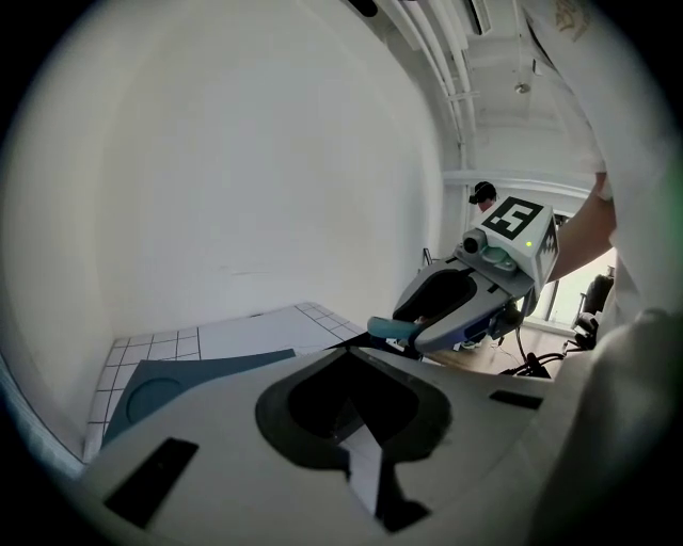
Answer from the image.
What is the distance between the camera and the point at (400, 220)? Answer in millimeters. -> About 1026 mm from the camera.
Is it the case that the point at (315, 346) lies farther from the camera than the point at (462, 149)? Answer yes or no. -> no
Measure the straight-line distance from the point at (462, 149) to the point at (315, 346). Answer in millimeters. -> I get 2922 mm.
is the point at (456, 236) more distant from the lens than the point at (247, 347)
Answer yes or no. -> yes
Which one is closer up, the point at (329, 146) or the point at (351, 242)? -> Looks like the point at (329, 146).
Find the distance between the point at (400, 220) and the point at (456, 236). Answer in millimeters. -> Close to 1606 mm.
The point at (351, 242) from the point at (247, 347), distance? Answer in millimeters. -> Roughly 550 mm in a straight line.
